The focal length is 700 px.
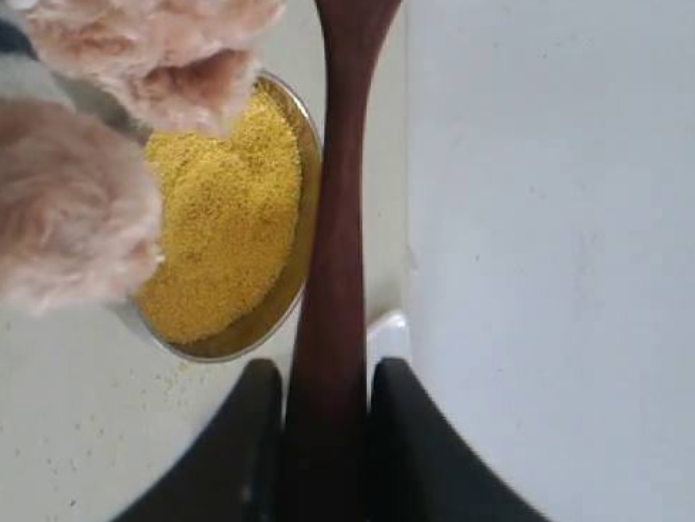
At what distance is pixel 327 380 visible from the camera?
10.1 cm

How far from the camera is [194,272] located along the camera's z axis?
1.114 ft

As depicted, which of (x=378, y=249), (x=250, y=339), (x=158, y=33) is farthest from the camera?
(x=378, y=249)

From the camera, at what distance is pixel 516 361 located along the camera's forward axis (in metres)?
0.595

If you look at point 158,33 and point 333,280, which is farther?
point 158,33

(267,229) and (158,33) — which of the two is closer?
(158,33)

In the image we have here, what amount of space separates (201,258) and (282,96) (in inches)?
3.55

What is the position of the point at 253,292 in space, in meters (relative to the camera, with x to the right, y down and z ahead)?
(-0.050, 0.017, 0.372)

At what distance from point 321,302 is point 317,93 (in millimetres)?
380

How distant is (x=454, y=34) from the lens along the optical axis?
53.3 centimetres

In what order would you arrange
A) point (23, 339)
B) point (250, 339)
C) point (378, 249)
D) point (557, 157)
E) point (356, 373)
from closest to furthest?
1. point (356, 373)
2. point (23, 339)
3. point (250, 339)
4. point (557, 157)
5. point (378, 249)

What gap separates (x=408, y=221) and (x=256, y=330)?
0.279 m

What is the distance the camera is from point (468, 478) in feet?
0.271

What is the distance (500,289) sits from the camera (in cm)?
58.1

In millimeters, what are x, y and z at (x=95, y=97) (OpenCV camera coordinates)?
(-111, -72, 305)

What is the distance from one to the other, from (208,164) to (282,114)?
1.92 inches

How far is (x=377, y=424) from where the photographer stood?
0.101 metres

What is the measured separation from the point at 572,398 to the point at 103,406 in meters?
0.374

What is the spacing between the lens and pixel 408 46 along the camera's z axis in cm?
55.8

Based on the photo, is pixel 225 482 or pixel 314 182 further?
pixel 314 182

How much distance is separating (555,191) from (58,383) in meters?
0.367

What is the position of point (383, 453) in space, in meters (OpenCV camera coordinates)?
(0.005, 0.026, 0.096)

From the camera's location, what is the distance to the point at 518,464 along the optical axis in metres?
0.628
